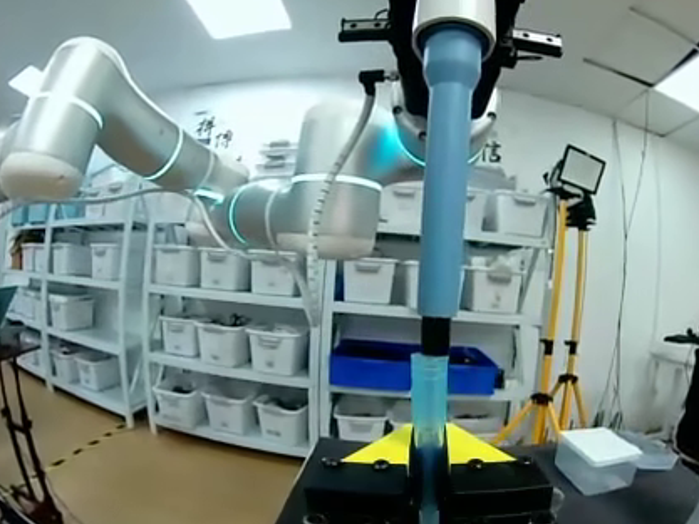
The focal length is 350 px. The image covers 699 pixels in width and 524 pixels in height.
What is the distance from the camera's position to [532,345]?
2.05 metres

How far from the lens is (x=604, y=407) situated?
1.96 metres

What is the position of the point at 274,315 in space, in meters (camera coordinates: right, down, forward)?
(-0.503, 0.338, 2.280)

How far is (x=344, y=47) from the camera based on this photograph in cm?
213.2

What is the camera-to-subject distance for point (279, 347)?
70.68 inches

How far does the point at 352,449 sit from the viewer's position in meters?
0.58

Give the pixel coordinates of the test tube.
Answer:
(424, 513)

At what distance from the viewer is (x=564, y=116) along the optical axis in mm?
2201

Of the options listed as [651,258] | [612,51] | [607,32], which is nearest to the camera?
[607,32]

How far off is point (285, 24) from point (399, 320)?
2.10 m

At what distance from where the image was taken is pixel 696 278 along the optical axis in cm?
191.3

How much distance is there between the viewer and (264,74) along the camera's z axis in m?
2.51

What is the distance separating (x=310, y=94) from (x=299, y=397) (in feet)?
6.98

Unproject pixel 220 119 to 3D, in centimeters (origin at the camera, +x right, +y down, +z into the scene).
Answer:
(-109.0, -114.6, 258.1)

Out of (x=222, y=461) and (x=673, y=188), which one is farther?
(x=673, y=188)

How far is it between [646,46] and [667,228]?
1.57m

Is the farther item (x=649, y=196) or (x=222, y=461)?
(x=649, y=196)

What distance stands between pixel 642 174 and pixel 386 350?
2470 millimetres
